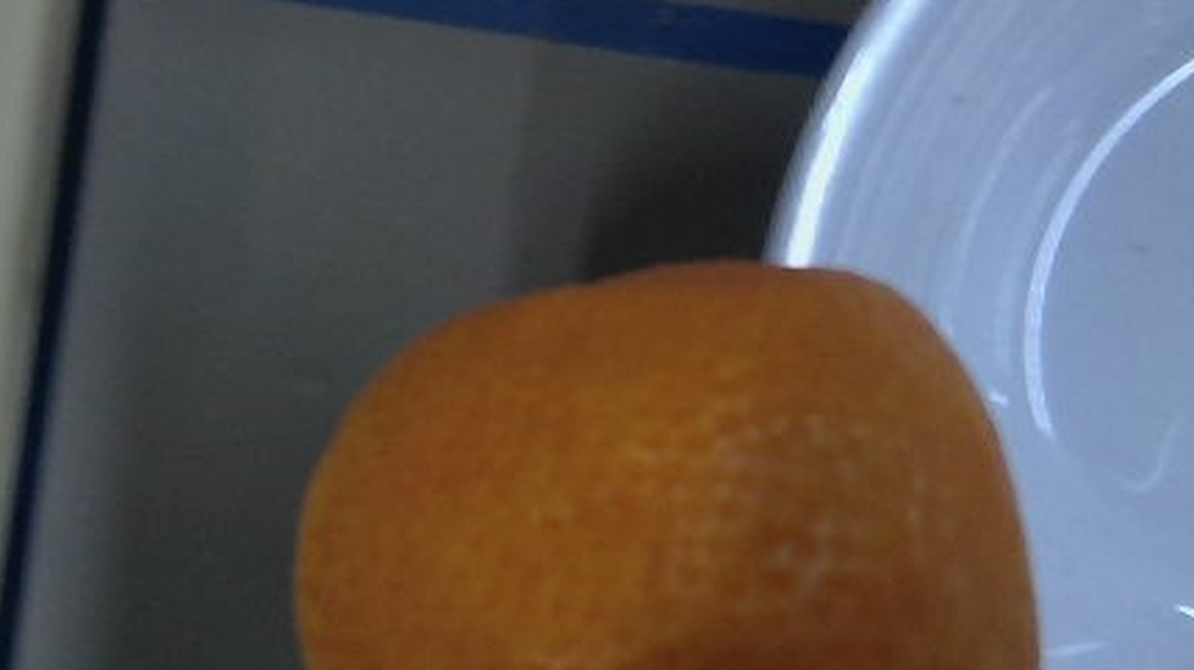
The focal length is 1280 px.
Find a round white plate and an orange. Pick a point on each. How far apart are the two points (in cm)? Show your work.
Round white plate: pixel (1128, 125), depth ≈ 22.3 cm
Orange: pixel (666, 596), depth ≈ 12.0 cm
Gap across the image ≈ 10.6 cm
Depth gap = 22.3 - 12.0 = 10.3 cm
Distance = √(gap across the image² + depth gap²) = √(10.6² + 10.3²) = 14.8 cm
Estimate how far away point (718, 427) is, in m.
0.124
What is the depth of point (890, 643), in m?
0.121
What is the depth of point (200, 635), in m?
0.238
